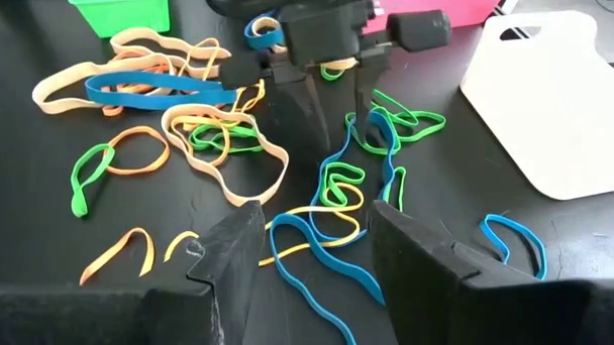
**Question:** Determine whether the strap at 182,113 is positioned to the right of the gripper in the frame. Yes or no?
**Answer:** no

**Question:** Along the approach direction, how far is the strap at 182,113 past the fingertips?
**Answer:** about 23.9 centimeters

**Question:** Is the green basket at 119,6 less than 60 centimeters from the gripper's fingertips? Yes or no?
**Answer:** yes

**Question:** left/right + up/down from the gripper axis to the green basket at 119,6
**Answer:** left: 21.4 centimeters and up: 9.1 centimeters

